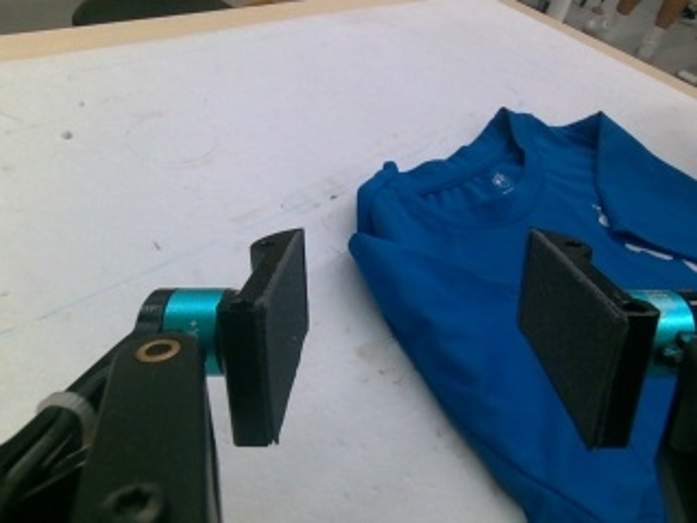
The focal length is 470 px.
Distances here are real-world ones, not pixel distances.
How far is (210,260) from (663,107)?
17.51 inches

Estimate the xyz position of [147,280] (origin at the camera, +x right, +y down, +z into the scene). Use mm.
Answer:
(-87, 8, 209)

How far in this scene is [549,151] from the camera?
0.331m

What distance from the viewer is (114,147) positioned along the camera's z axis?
0.267 metres

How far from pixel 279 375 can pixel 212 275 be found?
14.0 cm

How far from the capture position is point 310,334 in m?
0.203

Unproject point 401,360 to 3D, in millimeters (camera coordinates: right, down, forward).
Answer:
(23, 42, 200)

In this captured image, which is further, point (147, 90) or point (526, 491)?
point (147, 90)

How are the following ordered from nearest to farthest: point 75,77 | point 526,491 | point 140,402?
1. point 140,402
2. point 526,491
3. point 75,77

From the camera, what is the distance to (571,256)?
0.301ft

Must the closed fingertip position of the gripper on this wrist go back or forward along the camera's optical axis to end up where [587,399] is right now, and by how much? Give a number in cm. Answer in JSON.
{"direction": "back", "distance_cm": 2.9}

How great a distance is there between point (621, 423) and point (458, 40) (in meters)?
0.459

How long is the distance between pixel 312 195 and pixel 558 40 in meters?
0.411

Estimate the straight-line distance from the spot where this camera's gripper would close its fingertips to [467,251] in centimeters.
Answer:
14.4

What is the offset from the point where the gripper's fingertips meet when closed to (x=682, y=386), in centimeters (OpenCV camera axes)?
(3.5, 1.7, -4.2)

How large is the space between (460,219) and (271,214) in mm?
104

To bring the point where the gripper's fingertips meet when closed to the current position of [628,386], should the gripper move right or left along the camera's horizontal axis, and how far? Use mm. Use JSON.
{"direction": "right", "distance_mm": 30}

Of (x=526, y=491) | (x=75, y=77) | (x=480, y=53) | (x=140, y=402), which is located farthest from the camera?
(x=480, y=53)

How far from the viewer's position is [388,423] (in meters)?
0.180

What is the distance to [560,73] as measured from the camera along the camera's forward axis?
0.447 m

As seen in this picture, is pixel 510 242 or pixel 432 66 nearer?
pixel 510 242

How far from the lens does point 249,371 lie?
0.080 m

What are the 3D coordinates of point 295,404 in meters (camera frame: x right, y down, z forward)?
(-0.020, 0.054, 0.180)

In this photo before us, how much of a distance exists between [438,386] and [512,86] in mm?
321

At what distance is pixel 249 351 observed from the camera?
0.079 metres

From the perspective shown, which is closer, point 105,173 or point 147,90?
point 105,173

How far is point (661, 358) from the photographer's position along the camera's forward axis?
0.249 ft
